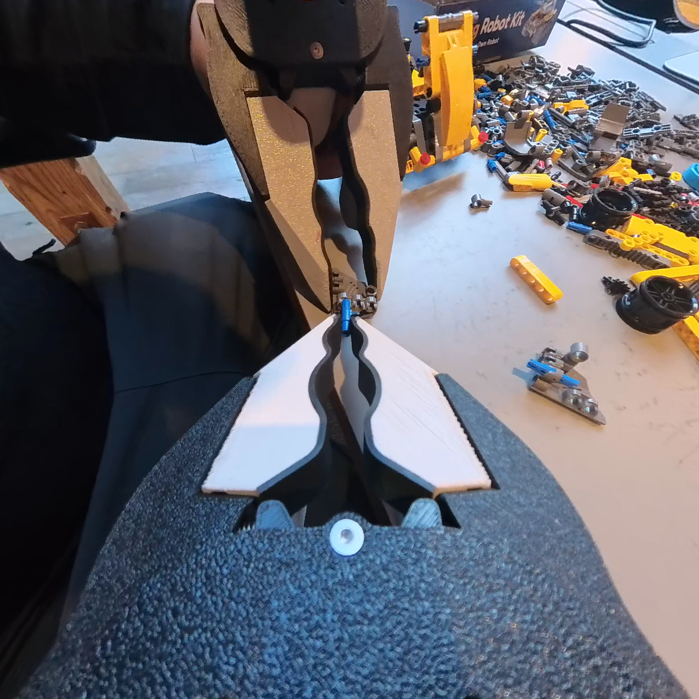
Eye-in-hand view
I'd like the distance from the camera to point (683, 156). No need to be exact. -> 29 cm
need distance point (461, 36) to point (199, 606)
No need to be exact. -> 30 cm
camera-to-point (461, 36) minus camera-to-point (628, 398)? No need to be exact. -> 4 cm
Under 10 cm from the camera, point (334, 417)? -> No
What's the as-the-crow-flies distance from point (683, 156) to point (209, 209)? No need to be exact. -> 49 cm
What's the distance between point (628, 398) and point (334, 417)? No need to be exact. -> 16 cm
